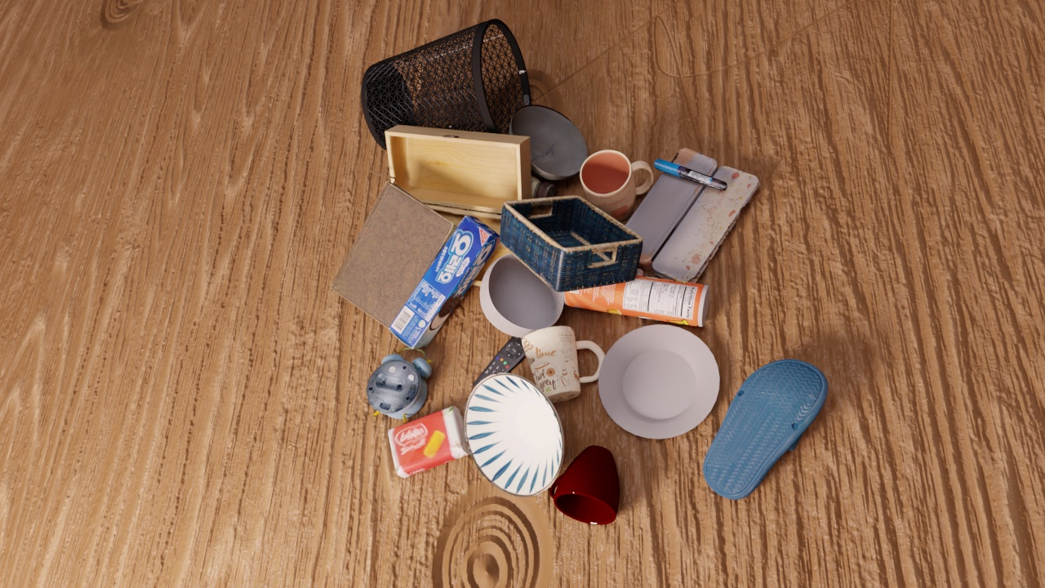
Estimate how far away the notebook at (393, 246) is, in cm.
124.7
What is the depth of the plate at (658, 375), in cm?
109.1
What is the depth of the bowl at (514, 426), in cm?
107.3
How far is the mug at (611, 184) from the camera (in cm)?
120.0
